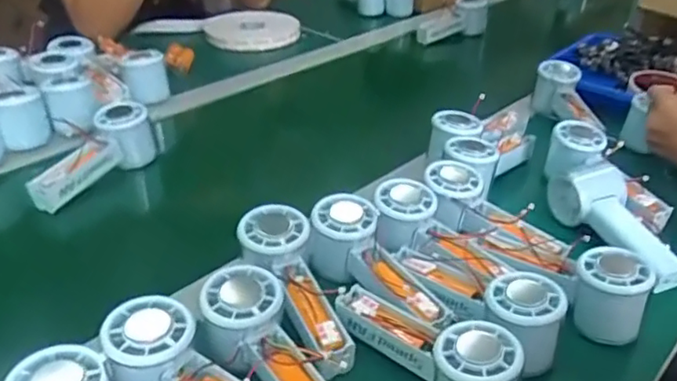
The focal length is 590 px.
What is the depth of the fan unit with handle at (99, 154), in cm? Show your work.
Endpoints: (25, 188), (151, 121)
Actual size ≈ 15.2 cm
Size in the image = √((151 − 25)² + (188 − 121)²) = 143 px
Distance = focal length × actual size ÷ size in the image = 590 × 15.2 ÷ 143 = 62.7 cm
